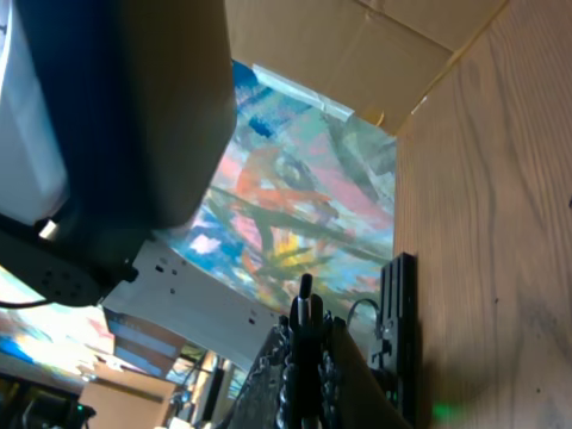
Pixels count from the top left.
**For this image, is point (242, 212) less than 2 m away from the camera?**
Yes

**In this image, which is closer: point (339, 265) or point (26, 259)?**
Point (26, 259)

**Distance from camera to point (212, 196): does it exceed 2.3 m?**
No

